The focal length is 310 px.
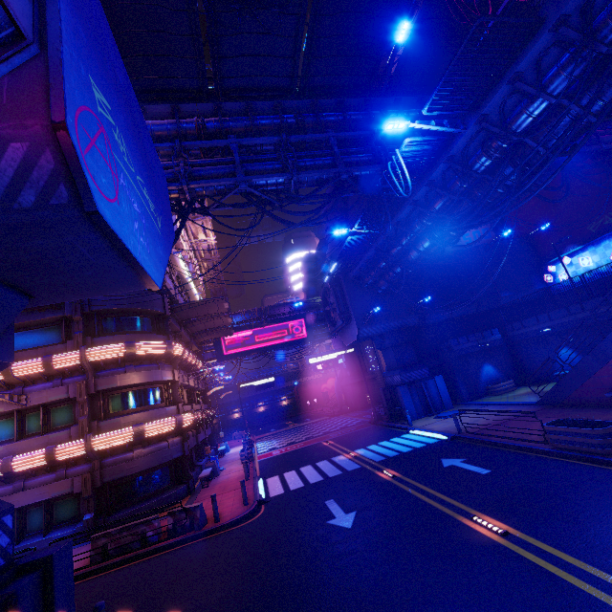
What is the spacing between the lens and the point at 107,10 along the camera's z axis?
11.2 meters

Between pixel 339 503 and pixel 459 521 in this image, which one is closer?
pixel 459 521

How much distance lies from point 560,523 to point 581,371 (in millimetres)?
11718

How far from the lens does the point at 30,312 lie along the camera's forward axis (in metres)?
17.5

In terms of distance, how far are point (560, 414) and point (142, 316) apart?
24588 millimetres

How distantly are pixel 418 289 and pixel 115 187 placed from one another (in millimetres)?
27280

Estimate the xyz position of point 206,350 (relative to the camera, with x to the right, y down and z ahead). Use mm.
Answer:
(-13991, 6226, 42844)

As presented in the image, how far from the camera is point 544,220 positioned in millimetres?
29359

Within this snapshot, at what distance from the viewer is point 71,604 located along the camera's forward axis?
5.62 meters

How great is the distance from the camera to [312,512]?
39.0 ft

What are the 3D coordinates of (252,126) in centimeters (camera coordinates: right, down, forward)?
(-263, -887, 1514)

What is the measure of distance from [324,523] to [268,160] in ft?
53.2

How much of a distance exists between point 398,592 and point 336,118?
18.9 meters

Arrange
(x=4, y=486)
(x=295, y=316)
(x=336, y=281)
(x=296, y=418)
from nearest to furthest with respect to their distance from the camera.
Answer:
(x=4, y=486), (x=336, y=281), (x=295, y=316), (x=296, y=418)

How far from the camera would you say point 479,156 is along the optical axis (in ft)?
41.5

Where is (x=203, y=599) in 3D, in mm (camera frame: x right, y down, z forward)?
(-2714, 7737, 8078)

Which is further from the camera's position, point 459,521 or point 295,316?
point 295,316

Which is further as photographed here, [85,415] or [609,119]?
[85,415]

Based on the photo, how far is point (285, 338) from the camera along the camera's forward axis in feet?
146

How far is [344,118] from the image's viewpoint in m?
16.3

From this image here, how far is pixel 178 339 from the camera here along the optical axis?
27.2 meters

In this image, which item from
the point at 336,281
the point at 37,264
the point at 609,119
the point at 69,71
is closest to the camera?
the point at 69,71

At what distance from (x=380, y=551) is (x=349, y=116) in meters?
18.8
